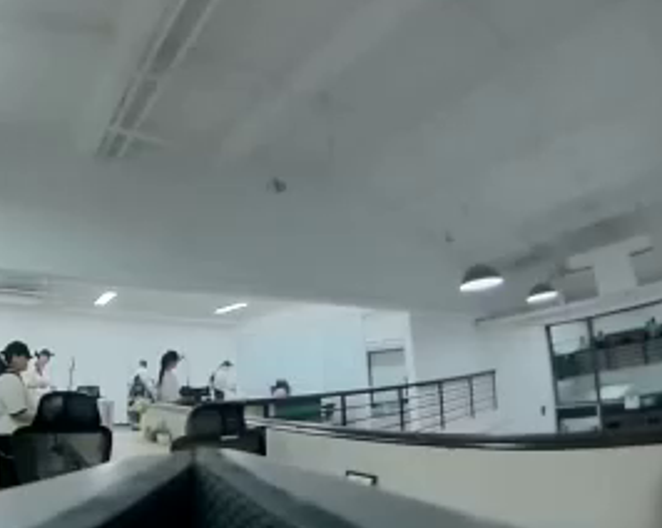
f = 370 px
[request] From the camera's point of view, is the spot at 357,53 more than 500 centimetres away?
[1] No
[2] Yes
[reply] 1
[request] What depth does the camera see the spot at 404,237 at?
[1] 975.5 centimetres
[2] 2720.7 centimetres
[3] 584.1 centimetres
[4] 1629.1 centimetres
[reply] 3
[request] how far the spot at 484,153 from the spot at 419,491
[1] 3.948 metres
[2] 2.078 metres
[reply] 1
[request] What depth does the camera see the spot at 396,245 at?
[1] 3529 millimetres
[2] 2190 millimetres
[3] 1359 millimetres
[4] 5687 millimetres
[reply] 4
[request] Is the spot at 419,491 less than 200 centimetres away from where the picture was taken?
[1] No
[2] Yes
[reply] 2
